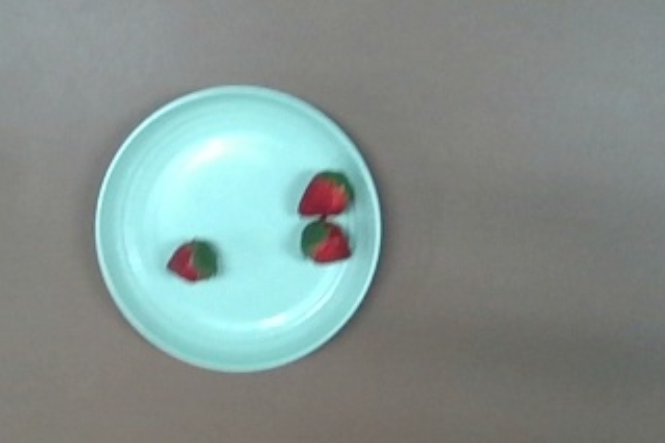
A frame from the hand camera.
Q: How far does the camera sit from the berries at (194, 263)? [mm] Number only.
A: 556
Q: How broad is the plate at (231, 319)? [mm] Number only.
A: 200
